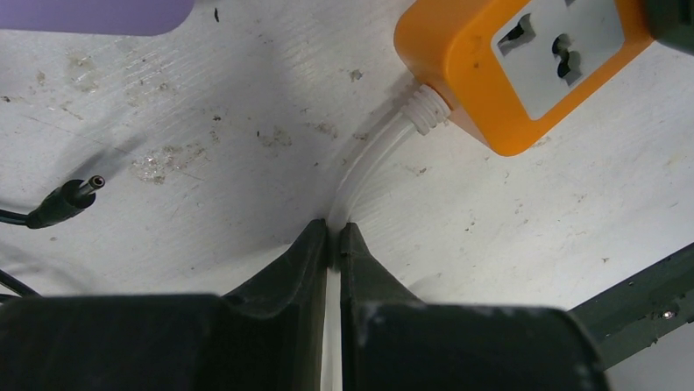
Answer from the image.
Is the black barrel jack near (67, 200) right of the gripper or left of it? left
